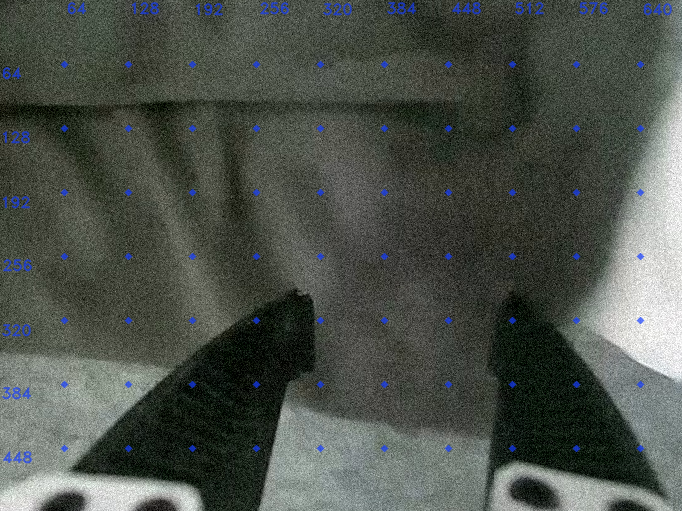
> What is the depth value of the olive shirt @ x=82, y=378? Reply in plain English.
It's about 7.6 inches away.
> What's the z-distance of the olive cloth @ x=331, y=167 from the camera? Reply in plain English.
5.6 inches from the camera.
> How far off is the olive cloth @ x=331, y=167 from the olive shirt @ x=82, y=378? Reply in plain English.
They're about 4.6 inches apart.
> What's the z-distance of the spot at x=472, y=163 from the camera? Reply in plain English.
Its depth is about 5.4 inches.
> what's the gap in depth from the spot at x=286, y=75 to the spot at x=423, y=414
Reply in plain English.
Around 2.1 inches deeper.
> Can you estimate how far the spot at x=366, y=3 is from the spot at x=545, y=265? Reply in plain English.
My estimate is 3.1 inches.
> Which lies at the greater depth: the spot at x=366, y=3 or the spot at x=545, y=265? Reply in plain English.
The spot at x=545, y=265, I'd say.
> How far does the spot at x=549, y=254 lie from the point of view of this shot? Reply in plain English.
I'd estimate 5.7 inches.
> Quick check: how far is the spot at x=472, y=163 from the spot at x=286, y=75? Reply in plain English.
The distance is about 2.0 inches.
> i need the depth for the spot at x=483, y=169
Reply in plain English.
5.5 inches from the camera.
